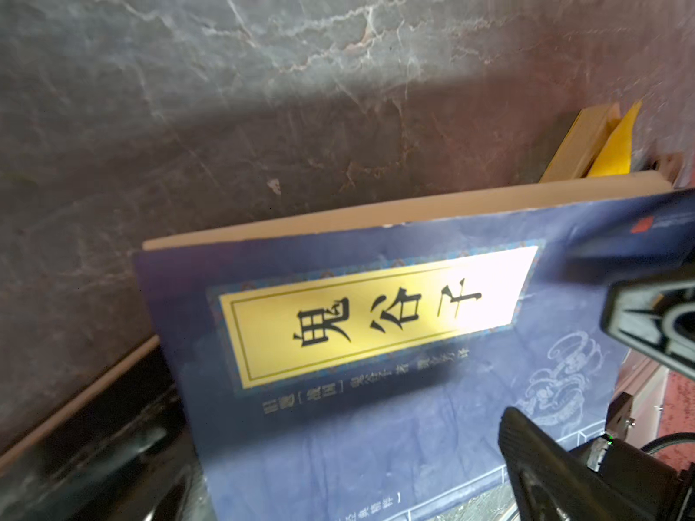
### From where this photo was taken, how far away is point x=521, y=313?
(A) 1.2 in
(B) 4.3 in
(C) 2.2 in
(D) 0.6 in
(B) 4.3 in

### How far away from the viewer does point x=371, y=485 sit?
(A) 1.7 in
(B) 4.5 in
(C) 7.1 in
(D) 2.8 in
(B) 4.5 in

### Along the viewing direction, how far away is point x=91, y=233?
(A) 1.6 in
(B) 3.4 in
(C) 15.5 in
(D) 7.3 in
(B) 3.4 in

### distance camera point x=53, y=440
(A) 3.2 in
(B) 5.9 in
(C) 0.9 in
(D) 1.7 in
(A) 3.2 in

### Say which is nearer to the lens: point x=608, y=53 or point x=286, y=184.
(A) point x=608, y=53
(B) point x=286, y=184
(B) point x=286, y=184

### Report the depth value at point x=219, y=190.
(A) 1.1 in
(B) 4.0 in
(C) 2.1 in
(B) 4.0 in

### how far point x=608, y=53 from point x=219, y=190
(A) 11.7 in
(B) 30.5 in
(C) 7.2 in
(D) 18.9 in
(A) 11.7 in

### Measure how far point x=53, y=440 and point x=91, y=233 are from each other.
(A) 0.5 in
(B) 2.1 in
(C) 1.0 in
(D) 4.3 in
(B) 2.1 in

